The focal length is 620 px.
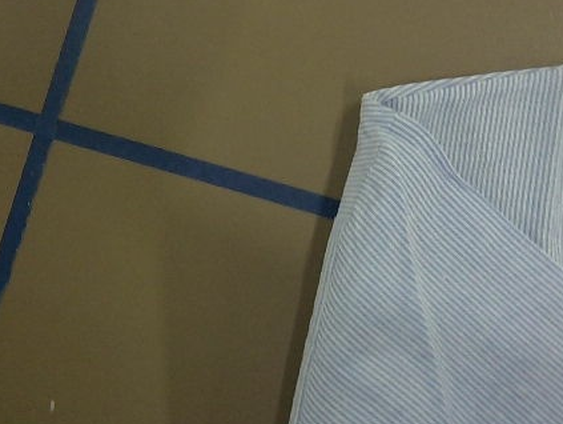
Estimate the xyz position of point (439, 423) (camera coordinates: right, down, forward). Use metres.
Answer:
(0.072, 0.095, 0.290)

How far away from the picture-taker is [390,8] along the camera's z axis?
0.303 m

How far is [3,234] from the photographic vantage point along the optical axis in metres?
0.287

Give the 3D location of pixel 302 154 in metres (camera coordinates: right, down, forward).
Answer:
(0.010, -0.028, 0.297)

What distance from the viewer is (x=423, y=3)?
0.998ft

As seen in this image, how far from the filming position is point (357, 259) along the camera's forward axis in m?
0.285

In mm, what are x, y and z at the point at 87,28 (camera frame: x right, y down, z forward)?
(-95, -89, 293)

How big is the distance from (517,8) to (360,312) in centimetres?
16.8

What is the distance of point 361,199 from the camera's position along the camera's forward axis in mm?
286

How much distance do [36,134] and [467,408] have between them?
239mm

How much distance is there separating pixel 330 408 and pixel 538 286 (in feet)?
0.367

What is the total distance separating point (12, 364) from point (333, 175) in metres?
0.174

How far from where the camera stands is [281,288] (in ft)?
0.965

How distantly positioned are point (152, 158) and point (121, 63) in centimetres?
4.9

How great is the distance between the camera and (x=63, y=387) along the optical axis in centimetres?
28.6

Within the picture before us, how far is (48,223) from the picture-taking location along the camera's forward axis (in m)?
0.289

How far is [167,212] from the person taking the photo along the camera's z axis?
0.959 feet

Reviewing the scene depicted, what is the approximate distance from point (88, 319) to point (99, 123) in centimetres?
9.3
